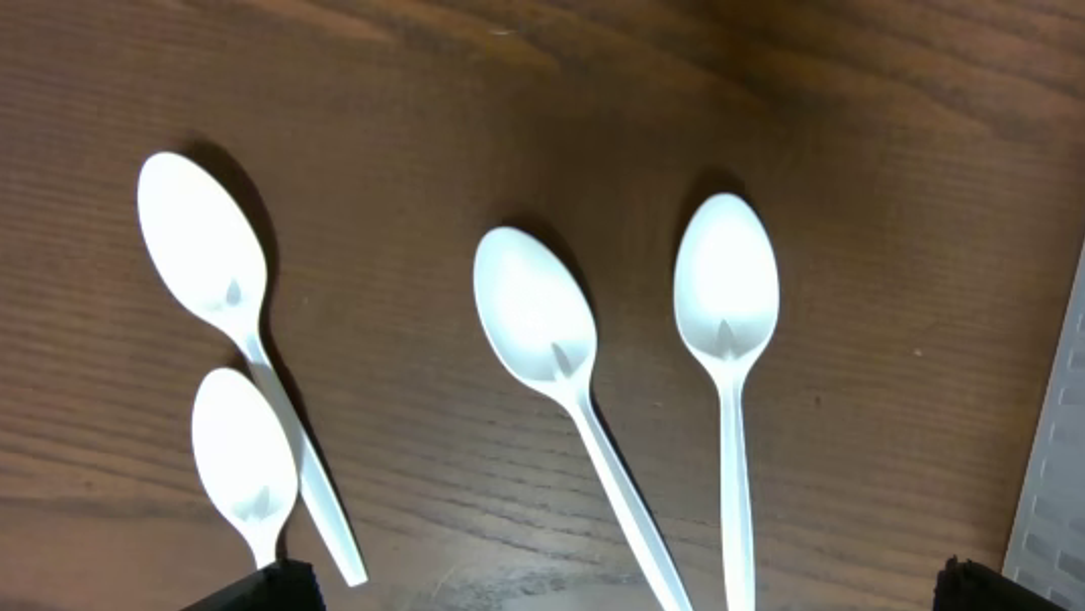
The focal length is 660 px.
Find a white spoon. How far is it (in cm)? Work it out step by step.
Position in the image: (199, 235)
Endpoints: (156, 153), (365, 571)
Size in the image = sqrt((365 - 156)**2 + (571 - 153)**2) = 467 px
True size ~ 16.6 cm
Depth = focal length * true size / size in the image = 660 * 16.6 / 467 = 23.5 cm
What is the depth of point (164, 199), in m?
0.228
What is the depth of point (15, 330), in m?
0.243
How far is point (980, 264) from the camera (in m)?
0.244
